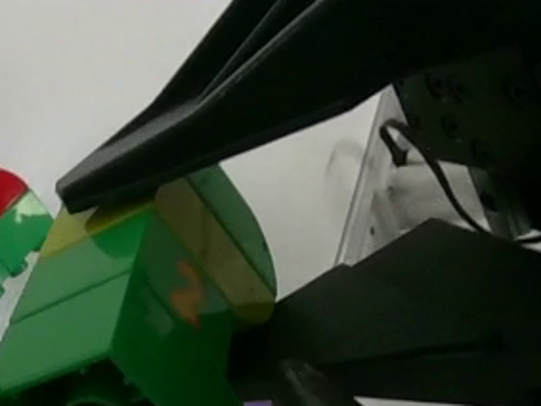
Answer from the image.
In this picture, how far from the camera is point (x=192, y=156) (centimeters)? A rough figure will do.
14 centimeters
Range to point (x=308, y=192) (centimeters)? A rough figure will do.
50 centimeters
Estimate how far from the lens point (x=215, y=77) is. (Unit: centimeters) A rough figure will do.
16 centimeters
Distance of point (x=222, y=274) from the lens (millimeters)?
159 millimeters
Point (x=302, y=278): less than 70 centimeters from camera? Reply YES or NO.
YES
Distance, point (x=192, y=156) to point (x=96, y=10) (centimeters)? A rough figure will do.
27 centimeters
